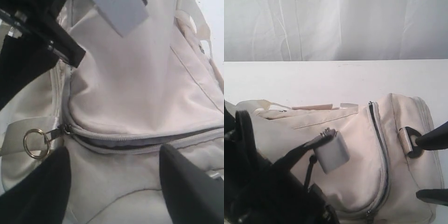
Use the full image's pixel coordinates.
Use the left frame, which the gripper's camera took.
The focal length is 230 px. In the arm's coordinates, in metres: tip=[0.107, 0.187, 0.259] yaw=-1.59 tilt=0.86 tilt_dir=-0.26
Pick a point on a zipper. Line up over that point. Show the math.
Zipper: at (148, 139)
Spot straight below the gripper: (74, 192)
Gap right in the picture ~ 0.080 m
Gap up in the picture ~ 0.058 m
Picture right, in the arm's axes = (cos(yaw), sin(yaw)) = (cos(-1.59), sin(-1.59)) = (-0.019, -1.000)
Picture up, in the arm's axes = (-sin(yaw), cos(yaw)) = (1.000, -0.019)
Move = gap right * picture right + gap up * picture up = 0.080 * (-0.019, -1.000) + 0.058 * (1.000, -0.019) = (0.056, -0.081) m
Target = tip + move = (0.107, 0.187) + (0.056, -0.081) = (0.163, 0.106) m
Length of the move = sqrt(0.056**2 + (-0.081)**2) = 0.098 m
Lined up to begin with (within 0.02 m)? 0.098 >= 0.02, so no
